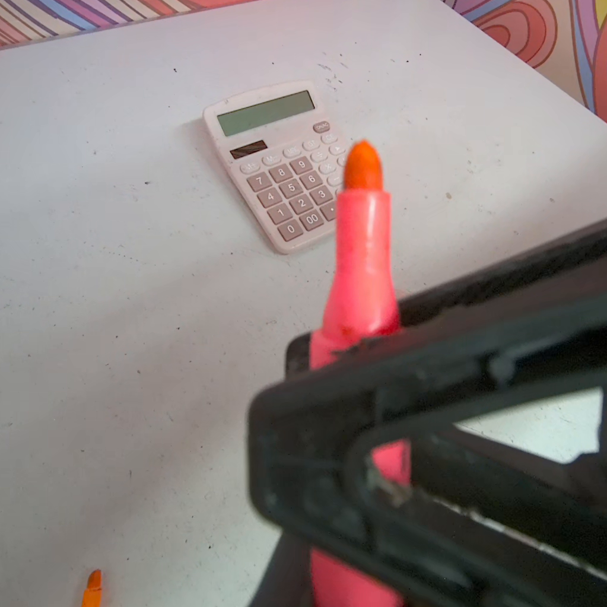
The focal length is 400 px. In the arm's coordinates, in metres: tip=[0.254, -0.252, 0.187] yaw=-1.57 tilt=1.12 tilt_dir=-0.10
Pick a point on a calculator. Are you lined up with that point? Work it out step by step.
Calculator: pixel (282, 146)
Spot straight below the gripper: (291, 551)
Error right in the picture ≈ -0.036 m
Error up in the picture ≈ 0.290 m
Picture right, in the arm's axes = (cos(yaw), sin(yaw)) = (cos(-1.57), sin(-1.57)) = (0.001, -1.000)
Picture up, in the arm's axes = (-sin(yaw), cos(yaw)) = (1.000, 0.001)
Move = error right · picture right + error up · picture up = -0.036 · (0.001, -1.000) + 0.290 · (1.000, 0.001) = (0.290, 0.036) m
New position = tip + move = (0.254, -0.252) + (0.290, 0.036) = (0.544, -0.216) m
Length of the move = √(0.290² + 0.036²) = 0.292 m
Lined up (within 0.02 m)? 0.292 ≥ 0.02, so no
